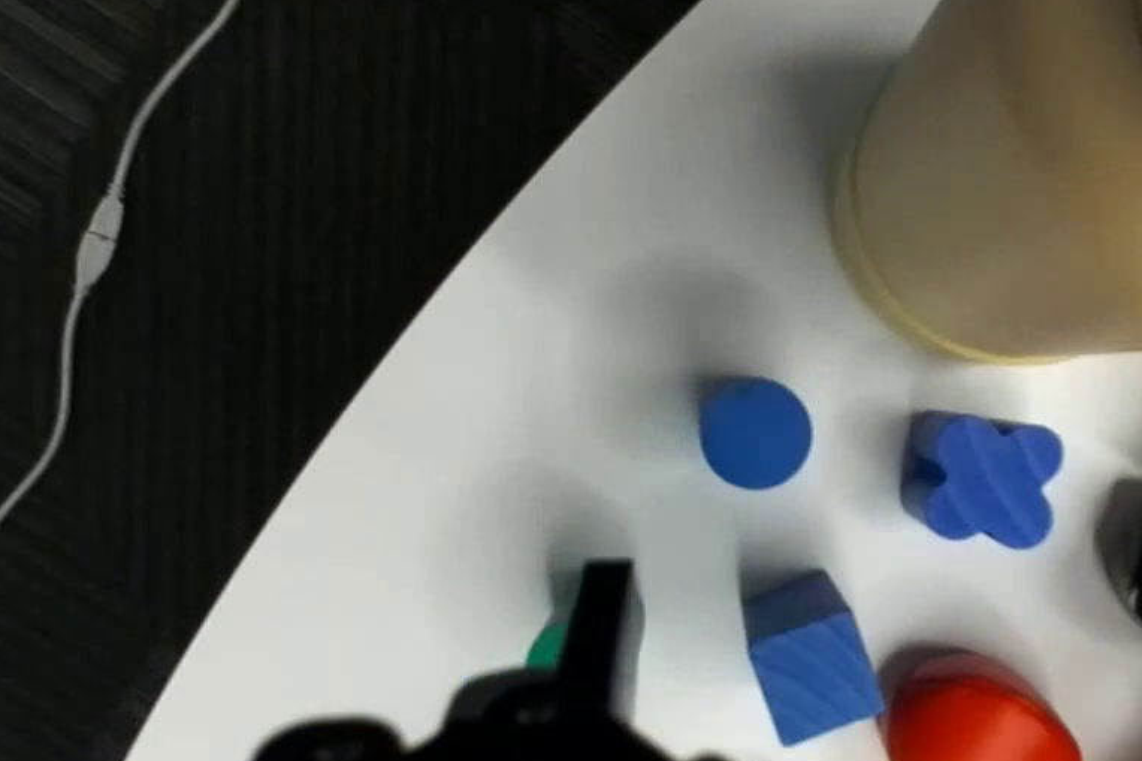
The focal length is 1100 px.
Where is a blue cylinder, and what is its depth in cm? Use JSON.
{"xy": [755, 432], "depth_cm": 28.2}
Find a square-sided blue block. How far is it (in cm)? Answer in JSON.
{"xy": [815, 658], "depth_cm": 29.0}
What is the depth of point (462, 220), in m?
1.06
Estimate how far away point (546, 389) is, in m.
0.34
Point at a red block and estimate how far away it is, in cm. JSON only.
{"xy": [981, 758], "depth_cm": 30.8}
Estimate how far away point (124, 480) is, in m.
1.09
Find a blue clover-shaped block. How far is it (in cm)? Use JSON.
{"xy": [985, 480], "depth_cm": 30.6}
